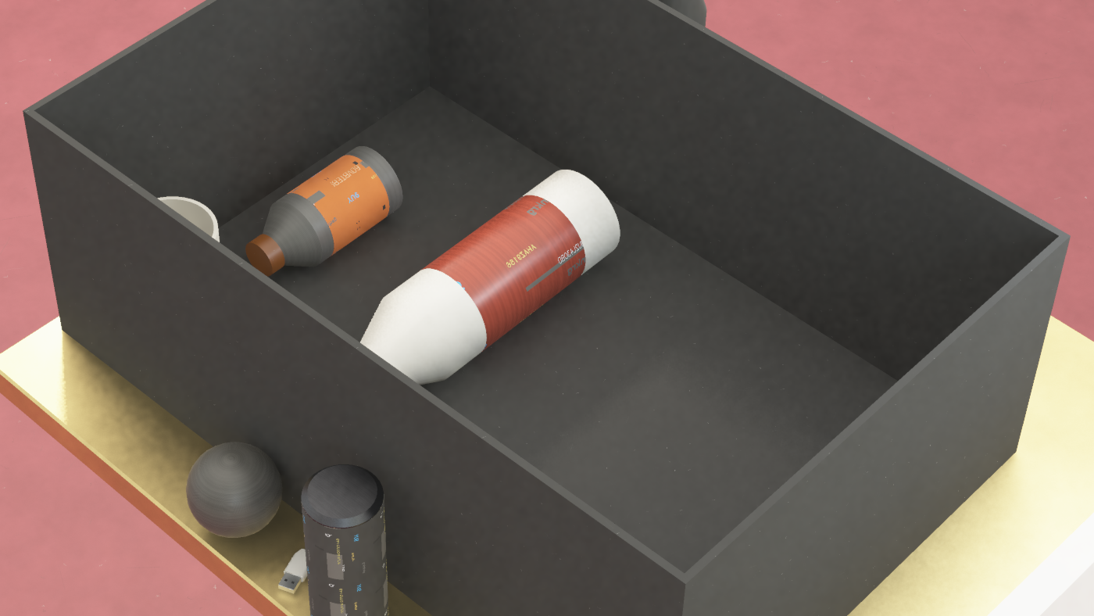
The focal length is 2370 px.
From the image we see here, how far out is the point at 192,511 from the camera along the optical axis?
5.384 ft

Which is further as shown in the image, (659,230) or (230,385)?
(659,230)

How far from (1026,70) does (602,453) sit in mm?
1475

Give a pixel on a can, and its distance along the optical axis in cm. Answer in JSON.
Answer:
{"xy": [345, 542], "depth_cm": 152.0}

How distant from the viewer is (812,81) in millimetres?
2998

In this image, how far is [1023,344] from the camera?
1.623 metres

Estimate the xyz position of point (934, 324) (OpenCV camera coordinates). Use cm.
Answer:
(28.0, 1.2, 171.8)

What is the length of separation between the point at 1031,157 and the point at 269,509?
5.012 ft

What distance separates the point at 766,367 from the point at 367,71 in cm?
41.5

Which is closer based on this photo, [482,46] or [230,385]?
[230,385]

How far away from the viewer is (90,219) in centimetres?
166.3

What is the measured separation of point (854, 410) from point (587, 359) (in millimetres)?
203

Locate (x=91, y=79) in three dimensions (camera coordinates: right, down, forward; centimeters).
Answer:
(-32.2, -16.1, 167.5)

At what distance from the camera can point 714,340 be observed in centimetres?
180.7

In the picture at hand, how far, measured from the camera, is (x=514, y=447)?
172.7 centimetres

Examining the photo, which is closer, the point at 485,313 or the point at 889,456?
the point at 889,456

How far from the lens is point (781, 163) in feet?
5.712

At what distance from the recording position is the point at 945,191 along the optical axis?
1.635 meters
